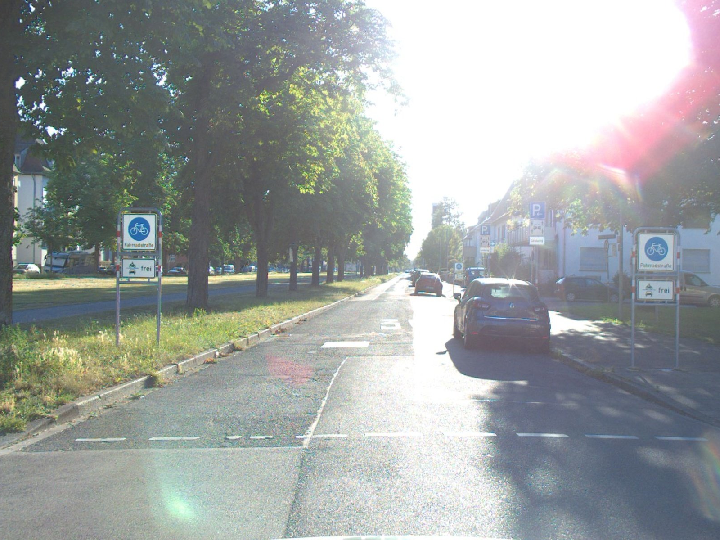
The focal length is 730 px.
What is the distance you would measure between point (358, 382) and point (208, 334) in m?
6.81

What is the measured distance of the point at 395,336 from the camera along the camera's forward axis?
19.2 meters

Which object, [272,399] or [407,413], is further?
[272,399]

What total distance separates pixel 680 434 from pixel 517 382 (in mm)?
3655

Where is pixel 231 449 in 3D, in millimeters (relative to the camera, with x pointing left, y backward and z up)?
(1214, -6868, -1616)

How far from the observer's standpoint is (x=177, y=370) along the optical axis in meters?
11.5

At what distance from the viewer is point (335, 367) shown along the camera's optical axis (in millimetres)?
12749

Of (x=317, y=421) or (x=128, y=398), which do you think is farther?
(x=128, y=398)

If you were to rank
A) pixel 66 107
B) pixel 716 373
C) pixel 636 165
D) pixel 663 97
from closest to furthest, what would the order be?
pixel 716 373 → pixel 66 107 → pixel 663 97 → pixel 636 165

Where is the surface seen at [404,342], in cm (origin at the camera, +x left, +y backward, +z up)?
(-107, -1737, -164)

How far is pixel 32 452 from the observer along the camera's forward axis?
6.77 metres

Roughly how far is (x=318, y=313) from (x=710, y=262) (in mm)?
31132

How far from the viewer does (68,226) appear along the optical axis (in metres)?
73.8

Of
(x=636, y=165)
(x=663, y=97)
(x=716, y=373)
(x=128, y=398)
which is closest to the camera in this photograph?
(x=128, y=398)

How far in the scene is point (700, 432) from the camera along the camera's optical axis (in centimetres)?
781

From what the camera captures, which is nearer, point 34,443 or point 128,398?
point 34,443

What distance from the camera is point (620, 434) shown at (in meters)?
7.46

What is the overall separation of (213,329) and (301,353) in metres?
3.24

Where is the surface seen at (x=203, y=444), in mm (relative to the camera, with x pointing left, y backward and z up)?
(1502, -6992, -1595)

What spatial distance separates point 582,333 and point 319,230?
23.6 m

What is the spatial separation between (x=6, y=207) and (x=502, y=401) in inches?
338

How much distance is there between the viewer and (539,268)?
56.1 metres

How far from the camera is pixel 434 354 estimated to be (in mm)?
14556
